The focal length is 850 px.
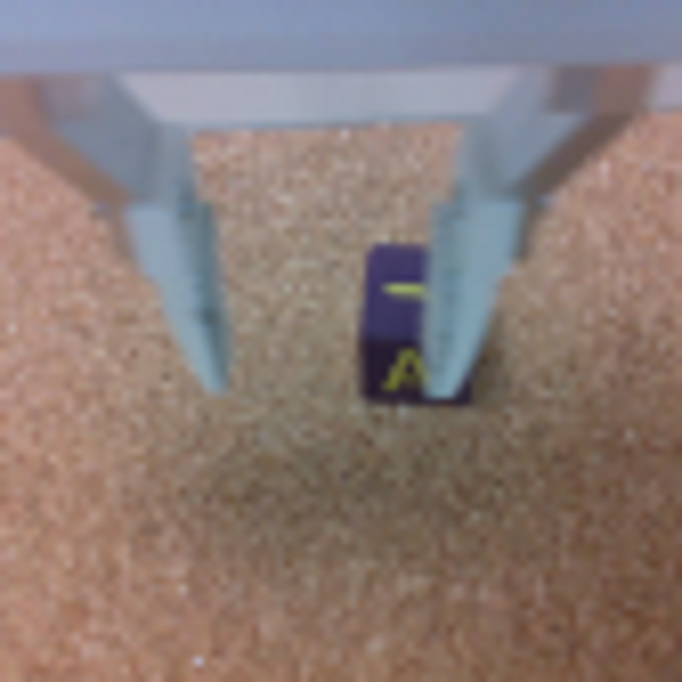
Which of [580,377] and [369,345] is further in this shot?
[580,377]

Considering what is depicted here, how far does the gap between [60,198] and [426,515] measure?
0.183m

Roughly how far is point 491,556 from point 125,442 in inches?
4.48

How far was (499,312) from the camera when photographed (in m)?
0.287

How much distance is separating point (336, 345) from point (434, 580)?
84mm

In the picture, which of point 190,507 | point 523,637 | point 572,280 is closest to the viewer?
point 523,637

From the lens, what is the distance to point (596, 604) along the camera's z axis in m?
0.229

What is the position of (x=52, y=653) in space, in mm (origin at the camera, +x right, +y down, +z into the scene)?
(-78, 82, 227)

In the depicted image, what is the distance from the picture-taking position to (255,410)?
0.266 m

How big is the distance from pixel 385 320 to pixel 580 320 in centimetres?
7.9

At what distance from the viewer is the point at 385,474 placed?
0.828 feet

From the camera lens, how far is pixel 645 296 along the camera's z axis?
0.289m

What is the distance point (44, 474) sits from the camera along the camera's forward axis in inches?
10.05

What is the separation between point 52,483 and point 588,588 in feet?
0.510

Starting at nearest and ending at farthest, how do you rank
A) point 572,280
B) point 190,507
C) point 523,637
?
point 523,637 < point 190,507 < point 572,280

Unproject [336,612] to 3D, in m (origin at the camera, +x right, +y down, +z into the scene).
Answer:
(-0.003, 0.073, 0.230)

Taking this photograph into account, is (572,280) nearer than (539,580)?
No

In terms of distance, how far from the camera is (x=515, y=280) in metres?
0.295

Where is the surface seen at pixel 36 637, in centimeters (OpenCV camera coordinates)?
(-8.3, 7.8, 22.9)

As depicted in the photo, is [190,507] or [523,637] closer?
[523,637]

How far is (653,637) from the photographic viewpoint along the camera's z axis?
22.4cm

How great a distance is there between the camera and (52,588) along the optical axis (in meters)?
0.236

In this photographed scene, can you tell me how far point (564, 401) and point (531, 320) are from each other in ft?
0.106
